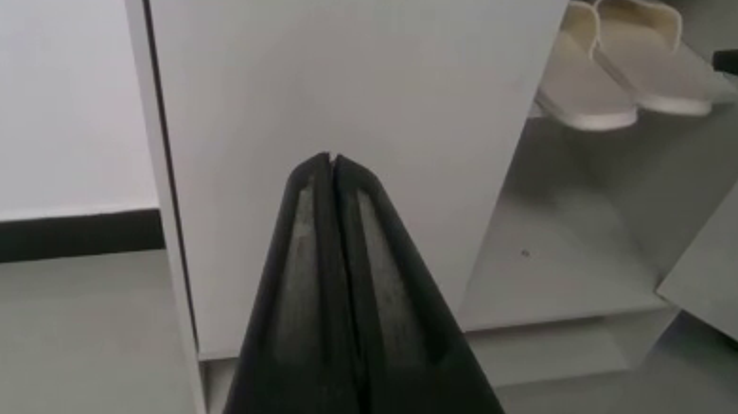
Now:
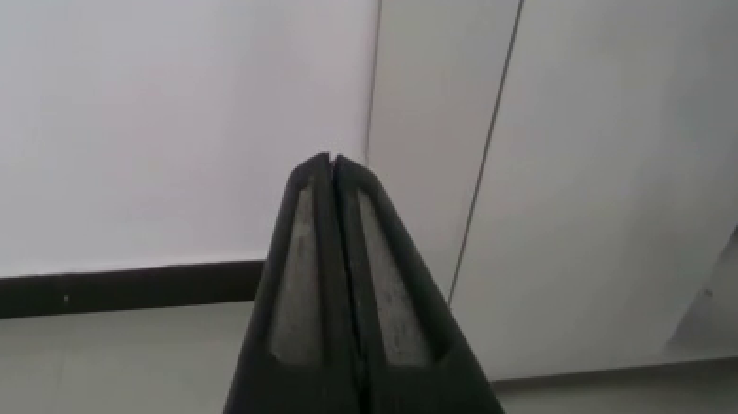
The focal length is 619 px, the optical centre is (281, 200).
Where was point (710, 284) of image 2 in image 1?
[526, 242]
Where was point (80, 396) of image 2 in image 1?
out of view
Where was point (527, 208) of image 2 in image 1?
[209, 179]
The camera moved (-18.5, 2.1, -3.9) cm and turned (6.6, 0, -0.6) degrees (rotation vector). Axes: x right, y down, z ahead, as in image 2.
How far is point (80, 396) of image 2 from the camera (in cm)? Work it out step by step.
Match in image 1: out of view, so can't triangulate
Depth ~ 57.2 cm
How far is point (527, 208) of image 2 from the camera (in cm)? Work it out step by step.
Match in image 1: (209, 179)
Lens distortion: small
Without the rotation = (209, 179) rotated by (-6.6, 0, 0.6) degrees = (209, 250)
Disparity in x = 209 - 527 = -318 px
Pixels from centre = 209 - 281 = -72 px
Depth = (focal length * move right - pixels from centre * move ahead) / disparity = (619 * (-18.5) - (-72) * (-3.9)) / (-318) = (-11451.5 - 280.8) / (-318) = -11732.3 / (-318) = 36.9 cm
